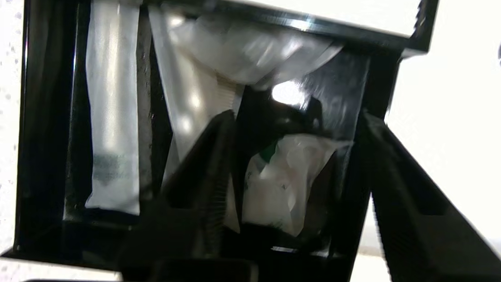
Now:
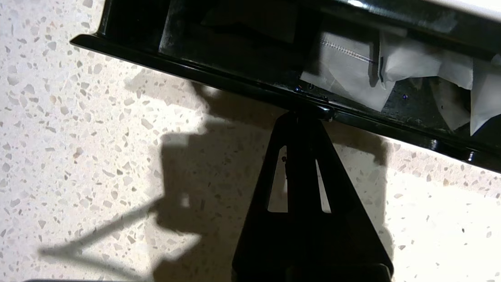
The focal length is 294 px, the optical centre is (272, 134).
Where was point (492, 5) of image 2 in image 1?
out of view
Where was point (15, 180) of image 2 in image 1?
out of view
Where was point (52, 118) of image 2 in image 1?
out of view
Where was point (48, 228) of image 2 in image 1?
[4, 188]
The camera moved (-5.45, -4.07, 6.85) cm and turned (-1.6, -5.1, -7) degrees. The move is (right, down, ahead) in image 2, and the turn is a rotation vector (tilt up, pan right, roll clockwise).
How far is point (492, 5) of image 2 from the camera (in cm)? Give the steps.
In image 1: out of view, so can't triangulate
Depth by eye ≈ 7.5 cm
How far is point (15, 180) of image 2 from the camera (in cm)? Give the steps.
In image 1: out of view, so can't triangulate
Depth by eye ≈ 15.6 cm
